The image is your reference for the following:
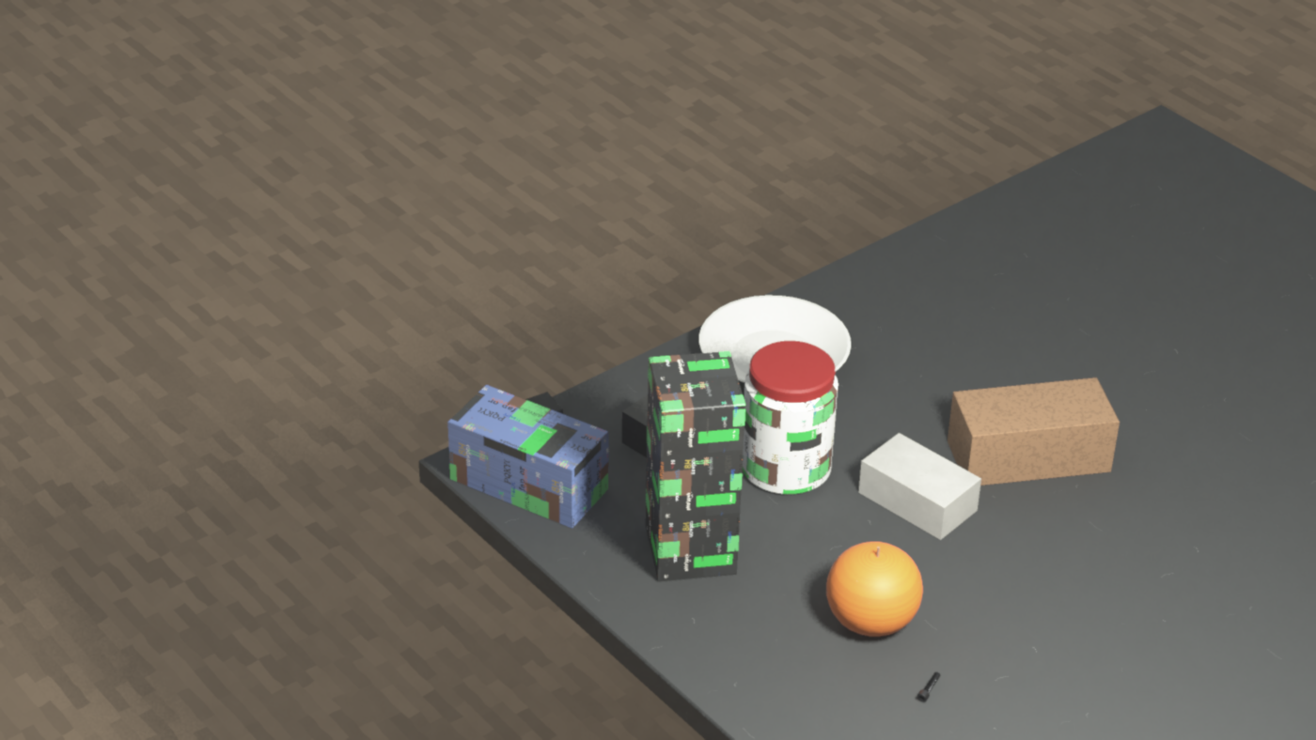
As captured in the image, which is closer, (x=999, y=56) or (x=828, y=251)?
(x=828, y=251)

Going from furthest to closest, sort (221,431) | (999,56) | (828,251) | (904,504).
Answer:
(999,56)
(828,251)
(221,431)
(904,504)

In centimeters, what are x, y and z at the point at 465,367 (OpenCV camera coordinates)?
(-27.7, -0.3, 352.3)

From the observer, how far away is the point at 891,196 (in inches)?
153.10

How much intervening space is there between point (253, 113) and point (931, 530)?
2140 millimetres

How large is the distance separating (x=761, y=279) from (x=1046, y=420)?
58.68 inches

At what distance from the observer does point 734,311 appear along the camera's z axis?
243.6 cm

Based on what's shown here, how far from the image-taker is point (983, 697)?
2047mm

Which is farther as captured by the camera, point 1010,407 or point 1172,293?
point 1172,293

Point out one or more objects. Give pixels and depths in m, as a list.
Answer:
- bolt [929, 686]: 2.045 m
- box [528, 455]: 2.180 m

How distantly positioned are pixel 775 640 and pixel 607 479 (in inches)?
9.60

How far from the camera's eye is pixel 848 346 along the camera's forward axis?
238.7cm

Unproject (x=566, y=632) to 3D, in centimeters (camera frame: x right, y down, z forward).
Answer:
(-11.6, 33.3, 309.9)

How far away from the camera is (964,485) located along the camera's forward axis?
219.9cm

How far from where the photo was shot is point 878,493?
223.0cm

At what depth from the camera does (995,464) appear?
224.7 cm

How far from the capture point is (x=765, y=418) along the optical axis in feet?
7.20

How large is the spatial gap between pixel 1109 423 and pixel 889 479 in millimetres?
212
